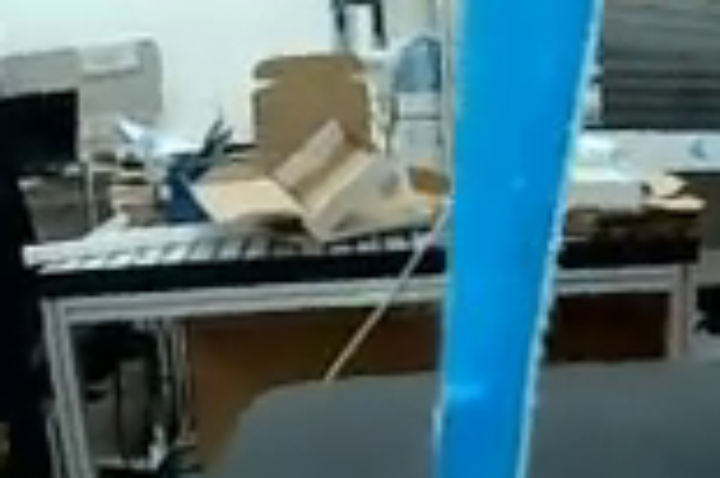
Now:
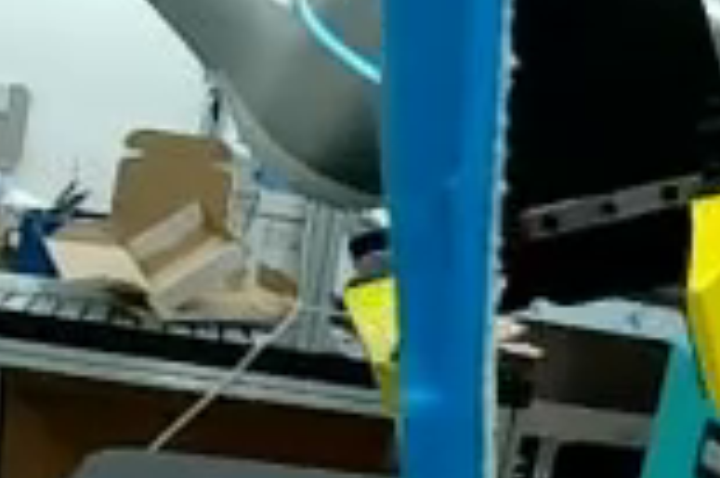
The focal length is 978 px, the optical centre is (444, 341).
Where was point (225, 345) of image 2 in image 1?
[388, 254]
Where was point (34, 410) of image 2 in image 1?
[220, 350]
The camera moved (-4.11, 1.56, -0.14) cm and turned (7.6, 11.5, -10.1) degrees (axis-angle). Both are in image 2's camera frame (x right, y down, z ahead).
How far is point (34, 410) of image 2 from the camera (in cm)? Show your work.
Same point in image 1: (220, 350)
Lens distortion: too large to triangulate
Estimated depth ≈ 158.7 cm
